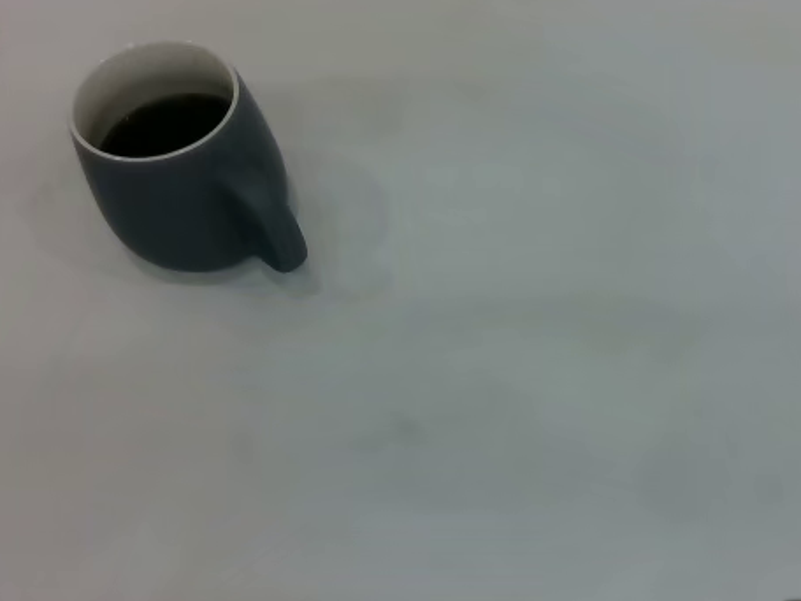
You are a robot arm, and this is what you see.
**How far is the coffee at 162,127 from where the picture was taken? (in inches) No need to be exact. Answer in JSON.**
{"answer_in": 21}

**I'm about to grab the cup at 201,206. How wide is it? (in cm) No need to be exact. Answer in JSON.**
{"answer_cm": 9}

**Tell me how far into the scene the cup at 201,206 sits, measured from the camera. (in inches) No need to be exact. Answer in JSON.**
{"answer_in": 21}

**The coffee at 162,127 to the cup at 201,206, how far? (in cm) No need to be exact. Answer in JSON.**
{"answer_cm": 5}

